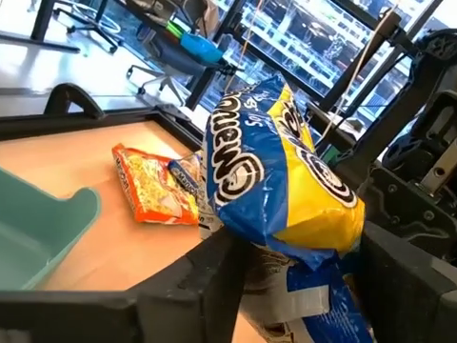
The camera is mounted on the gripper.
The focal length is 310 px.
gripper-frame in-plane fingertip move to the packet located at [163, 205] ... 14.4 cm to the left, 11.4 cm down
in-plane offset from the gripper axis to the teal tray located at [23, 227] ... 23.2 cm to the left, 8.4 cm down
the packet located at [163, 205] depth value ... 39.1 cm
